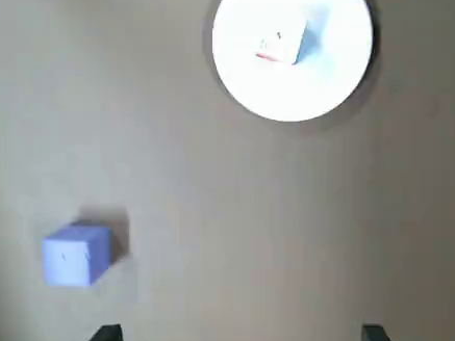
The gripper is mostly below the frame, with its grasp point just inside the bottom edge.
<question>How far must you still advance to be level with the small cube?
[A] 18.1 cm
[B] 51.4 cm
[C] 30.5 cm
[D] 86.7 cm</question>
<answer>C</answer>
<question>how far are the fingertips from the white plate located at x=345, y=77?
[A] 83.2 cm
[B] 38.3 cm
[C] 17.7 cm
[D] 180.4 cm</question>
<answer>B</answer>
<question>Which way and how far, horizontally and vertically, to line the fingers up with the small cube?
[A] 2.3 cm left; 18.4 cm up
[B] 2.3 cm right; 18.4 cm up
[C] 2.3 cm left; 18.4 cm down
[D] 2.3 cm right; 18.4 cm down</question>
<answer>B</answer>
